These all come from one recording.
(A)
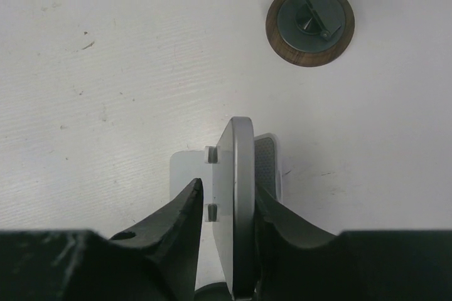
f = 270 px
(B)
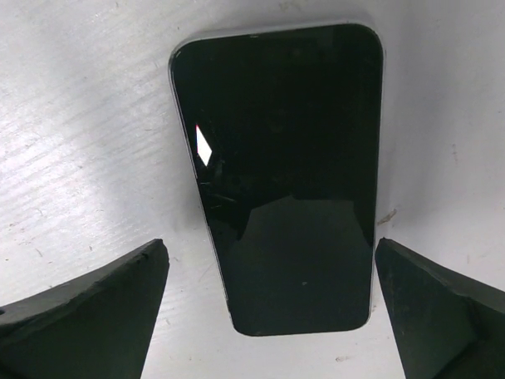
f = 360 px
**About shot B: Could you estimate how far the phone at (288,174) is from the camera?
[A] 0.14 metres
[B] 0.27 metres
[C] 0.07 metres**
A

